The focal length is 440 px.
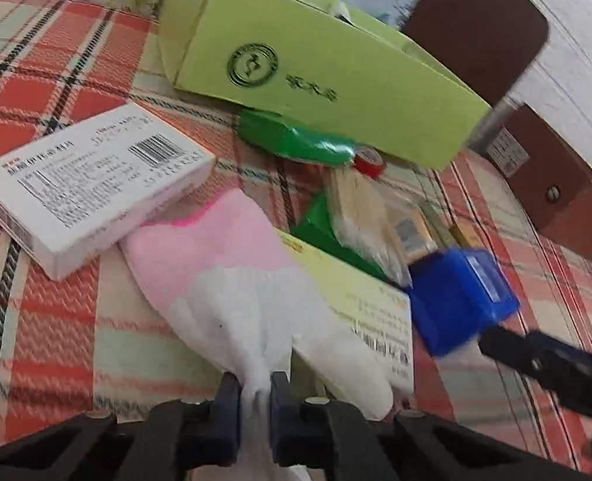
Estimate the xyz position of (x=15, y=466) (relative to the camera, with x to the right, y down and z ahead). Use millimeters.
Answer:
(-53, 42, 62)

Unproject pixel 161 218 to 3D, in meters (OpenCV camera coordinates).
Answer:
(-0.068, -0.012, 0.213)

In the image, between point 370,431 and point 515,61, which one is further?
point 515,61

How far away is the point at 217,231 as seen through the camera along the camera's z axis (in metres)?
0.197

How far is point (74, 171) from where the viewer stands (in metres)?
0.182

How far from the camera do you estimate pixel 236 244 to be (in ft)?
0.624

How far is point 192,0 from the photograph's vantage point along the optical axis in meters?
0.267

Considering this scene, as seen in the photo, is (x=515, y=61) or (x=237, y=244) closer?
(x=237, y=244)

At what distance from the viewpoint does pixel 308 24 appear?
0.269m

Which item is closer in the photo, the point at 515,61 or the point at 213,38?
the point at 213,38

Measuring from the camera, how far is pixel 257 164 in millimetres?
292

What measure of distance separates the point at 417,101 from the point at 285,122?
0.473ft

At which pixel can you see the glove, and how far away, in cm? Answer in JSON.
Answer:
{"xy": [245, 290], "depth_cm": 16.8}

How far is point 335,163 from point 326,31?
9.4 centimetres

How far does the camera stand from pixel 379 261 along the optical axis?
247 millimetres

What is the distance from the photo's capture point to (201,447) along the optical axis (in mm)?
89

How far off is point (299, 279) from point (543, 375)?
0.133 metres

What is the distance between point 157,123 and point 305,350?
0.501 ft
